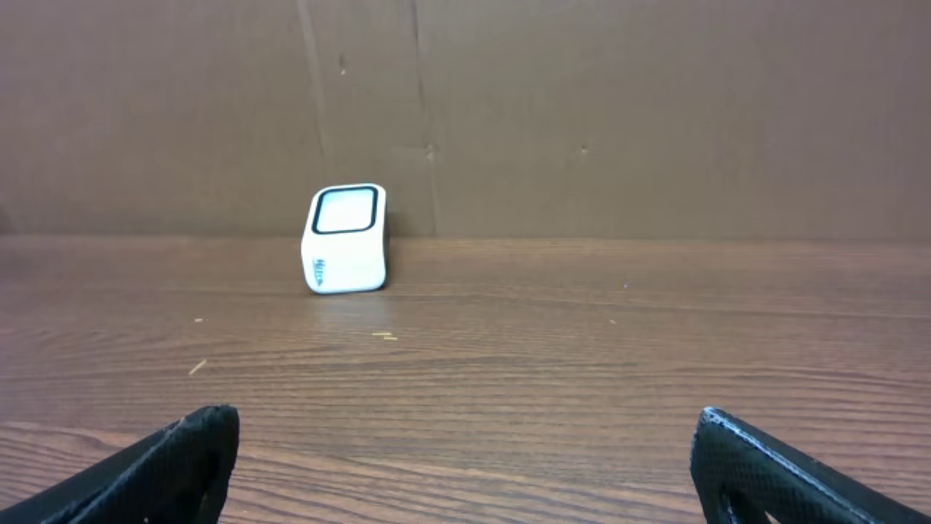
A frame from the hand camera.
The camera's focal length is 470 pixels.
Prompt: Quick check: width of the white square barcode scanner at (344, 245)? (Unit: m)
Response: It's about 0.094 meters across.

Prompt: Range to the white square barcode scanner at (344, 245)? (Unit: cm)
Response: 51.4 centimeters or so.

